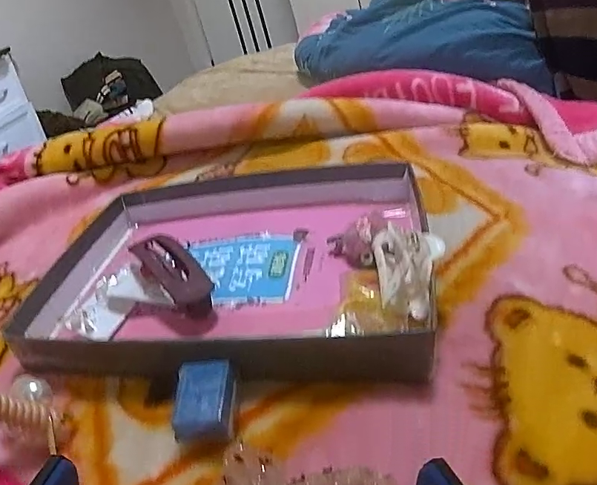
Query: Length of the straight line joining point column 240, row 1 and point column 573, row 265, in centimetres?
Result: Around 331.4 centimetres, point to point.
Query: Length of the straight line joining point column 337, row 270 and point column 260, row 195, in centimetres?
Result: Around 14.4 centimetres, point to point.
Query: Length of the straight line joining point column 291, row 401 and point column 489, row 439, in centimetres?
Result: Around 11.1 centimetres, point to point.
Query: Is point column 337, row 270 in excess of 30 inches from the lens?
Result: No
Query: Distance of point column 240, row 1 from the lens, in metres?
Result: Approximately 3.013 metres.
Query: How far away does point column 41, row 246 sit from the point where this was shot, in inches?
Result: Maybe 19.1 inches.
